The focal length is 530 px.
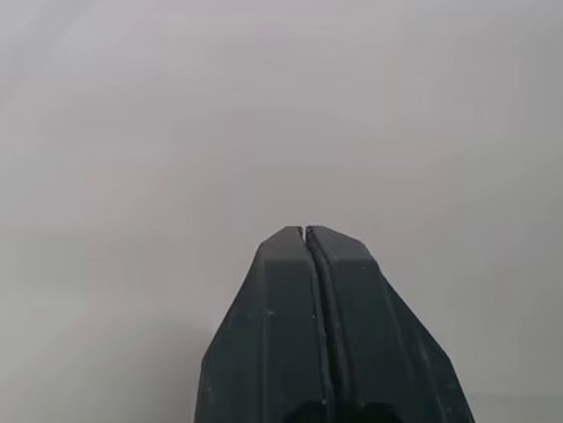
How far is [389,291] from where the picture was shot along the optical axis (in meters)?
0.070

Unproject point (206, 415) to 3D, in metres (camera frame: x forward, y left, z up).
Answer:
(0.059, 0.008, -0.023)

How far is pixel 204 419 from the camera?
0.192 feet

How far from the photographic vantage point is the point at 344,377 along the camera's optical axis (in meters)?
0.061

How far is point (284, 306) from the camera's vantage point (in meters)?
0.067

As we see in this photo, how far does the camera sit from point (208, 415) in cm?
5.9

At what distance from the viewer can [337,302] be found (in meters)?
0.068

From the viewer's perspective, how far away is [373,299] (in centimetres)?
6.9

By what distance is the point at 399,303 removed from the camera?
0.069 metres

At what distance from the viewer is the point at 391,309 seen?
0.068m
